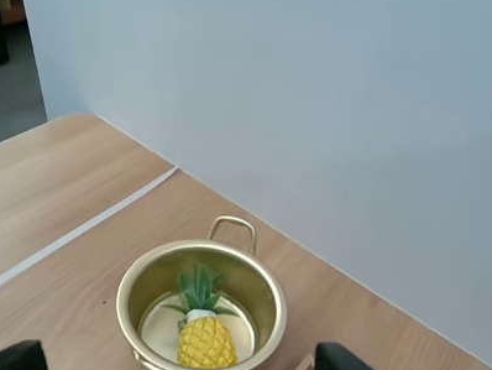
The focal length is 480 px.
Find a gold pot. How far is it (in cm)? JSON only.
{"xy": [252, 296], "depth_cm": 51.7}
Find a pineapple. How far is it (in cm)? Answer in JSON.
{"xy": [205, 347], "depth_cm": 44.5}
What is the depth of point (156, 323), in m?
0.513
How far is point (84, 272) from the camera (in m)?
0.556
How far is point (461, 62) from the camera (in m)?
0.399
